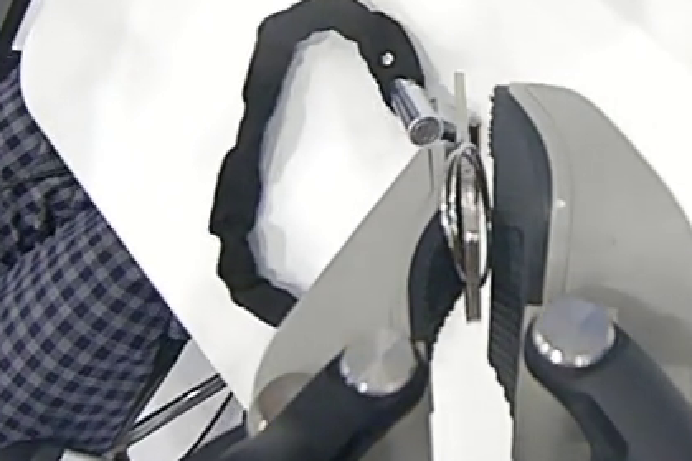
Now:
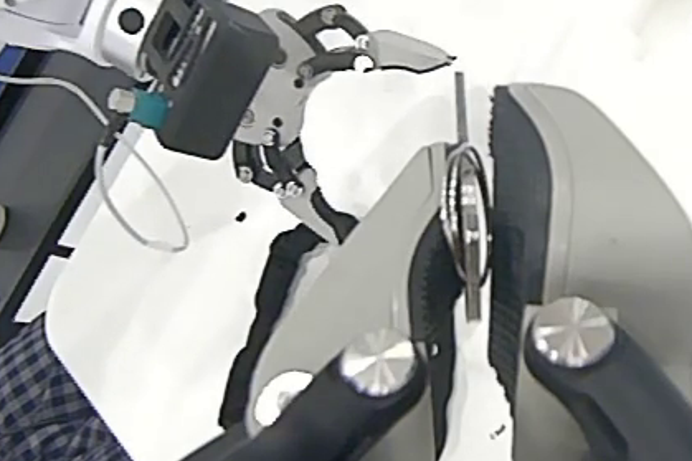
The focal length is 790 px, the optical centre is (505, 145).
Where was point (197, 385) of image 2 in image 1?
[188, 174]
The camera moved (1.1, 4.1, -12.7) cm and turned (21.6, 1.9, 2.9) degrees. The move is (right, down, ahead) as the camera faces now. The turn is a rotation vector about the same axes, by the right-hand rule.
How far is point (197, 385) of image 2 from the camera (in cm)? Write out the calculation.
Match in image 1: (188, 174)
Lens distortion: small
Without the rotation = (188, 174) rotated by (-21.6, -1.9, -2.9) degrees = (135, 514)
Parallax in y = 514 - 385 = 129 px
Pixels from centre = 514 - 145 = 369 px
Depth = (focal length × move down - pixels from centre × move ahead) / parallax = (790 × 4.1 - 369 × (-12.7)) / 129 = (3239 - (-4686.3)) / 129 = 7925.3 / 129 = 61.4 cm
